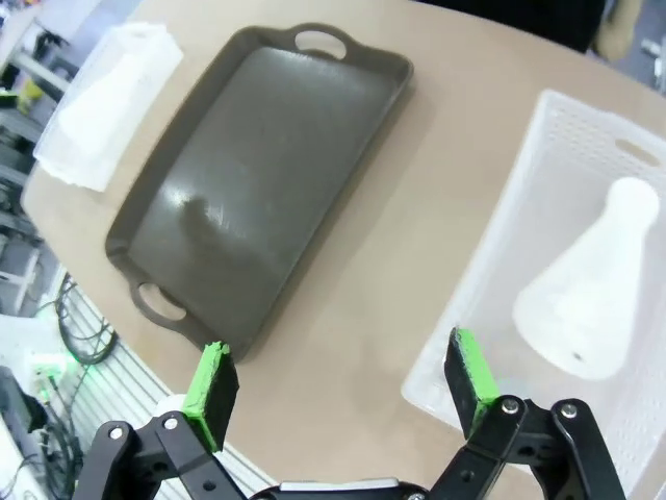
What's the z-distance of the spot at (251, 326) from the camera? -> Somewhere near 39.6 centimetres.
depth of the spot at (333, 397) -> Approximately 35.6 centimetres.
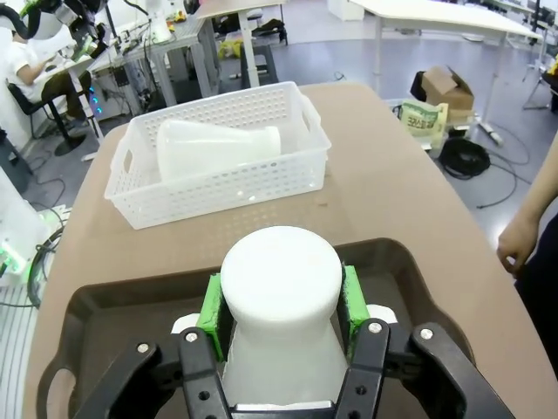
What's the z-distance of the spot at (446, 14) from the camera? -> Somewhere near 128.7 centimetres.
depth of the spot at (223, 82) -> Approximately 282.2 centimetres.
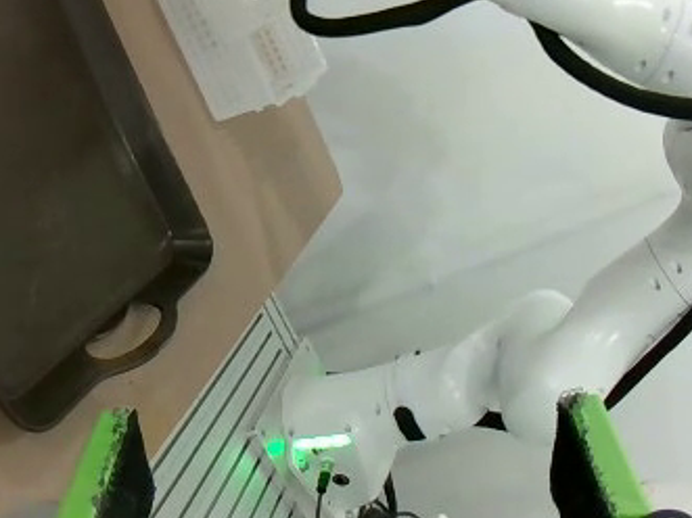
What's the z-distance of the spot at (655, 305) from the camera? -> Somewhere near 80.8 centimetres.
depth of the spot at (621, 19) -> Approximately 65.6 centimetres.
